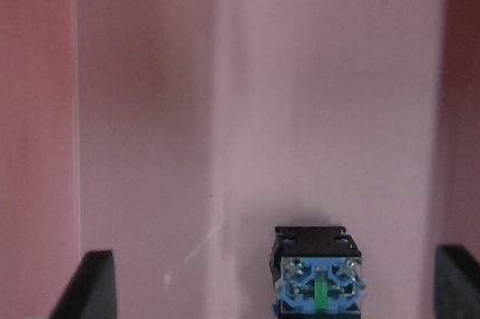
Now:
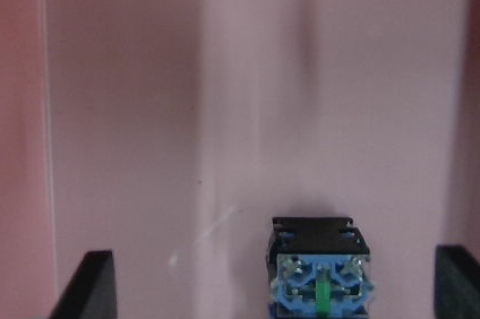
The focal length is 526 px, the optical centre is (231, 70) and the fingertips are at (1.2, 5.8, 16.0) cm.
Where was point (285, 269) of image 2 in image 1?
[288, 270]
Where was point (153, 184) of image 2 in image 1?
[169, 198]
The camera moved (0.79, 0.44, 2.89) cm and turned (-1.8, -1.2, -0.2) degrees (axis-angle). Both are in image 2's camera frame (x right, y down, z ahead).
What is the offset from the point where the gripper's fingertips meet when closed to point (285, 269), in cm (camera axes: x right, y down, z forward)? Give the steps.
Same point in image 1: (288, 270)
Lens distortion: small
With the camera's turn undone = (288, 270) rotated by (1.8, 1.2, 0.2) degrees = (298, 252)
Parallax in y = 252 - 269 = -17 px
Pixels from centre = 252 - 70 = 182 px
Depth = (focal length · move down - pixels from centre · move ahead) / parallax = (526 · 0.44 - 182 · 2.89) / (-17) = (231.44 - 525.98) / (-17) = -294.54 / (-17) = 17.3 cm
Right of the camera = (x - centre x) · depth / focal length = (285 - 231) · 17.3 / 526 = 1.8 cm
Down from the camera = (y - centre y) · depth / focal length = (269 - 70) · 17.3 / 526 = 6.5 cm
Offset = (right, down, depth) - fingertips = (1.8, 6.5, 17.3) - (1.2, 5.8, 16.0) = (0.6, 0.7, 1.3) cm
Between the fingers? maybe
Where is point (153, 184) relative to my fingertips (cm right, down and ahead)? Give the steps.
Same point in image 1: (169, 198)
Lens distortion: small
With the camera's turn undone = (169, 198) rotated by (1.8, 1.2, 0.2) degrees = (180, 180)
Parallax in x = 180 - 153 = 27 px
Pixels from centre = 180 - 231 = -51 px
Depth = (focal length · move right - pixels from centre · move ahead) / parallax = (526 · 0.79 - (-51) · 2.89) / 27 = (415.54 - (-147.39)) / 27 = 562.93 / 27 = 20.8 cm
Right of the camera = (x - centre x) · depth / focal length = (153 - 231) · 20.8 / 526 = -3.1 cm
Down from the camera = (y - centre y) · depth / focal length = (184 - 70) · 20.8 / 526 = 4.5 cm
Offset = (right, down, depth) - fingertips = (-3.1, 4.5, 20.8) - (1.2, 5.8, 16.0) = (-4.3, -1.3, 4.8) cm
Between the fingers? no
